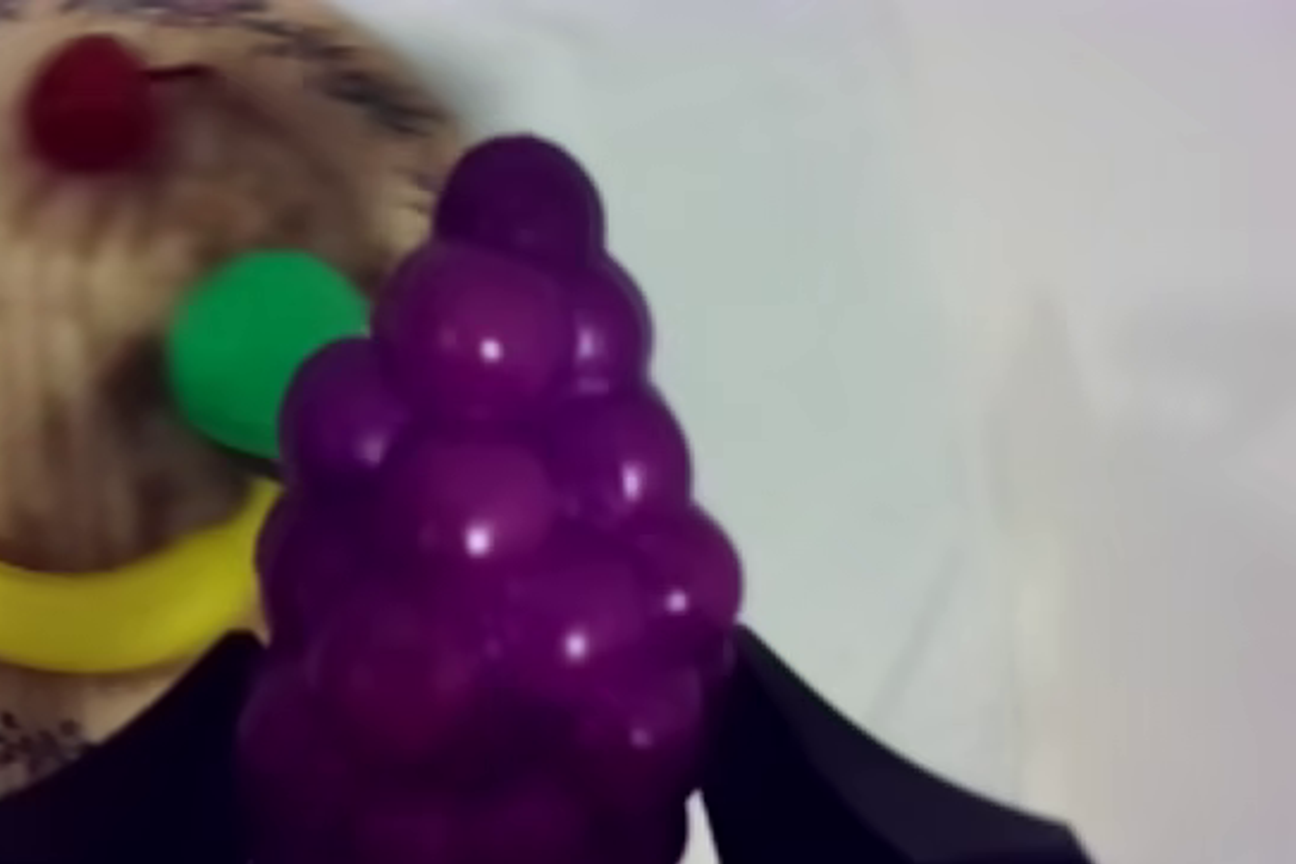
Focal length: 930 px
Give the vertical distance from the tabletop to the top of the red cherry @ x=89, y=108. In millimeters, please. around 40mm
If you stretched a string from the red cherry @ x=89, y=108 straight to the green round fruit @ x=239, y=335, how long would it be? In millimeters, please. around 88mm
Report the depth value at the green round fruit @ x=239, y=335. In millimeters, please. around 263mm
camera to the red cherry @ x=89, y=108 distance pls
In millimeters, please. around 249mm
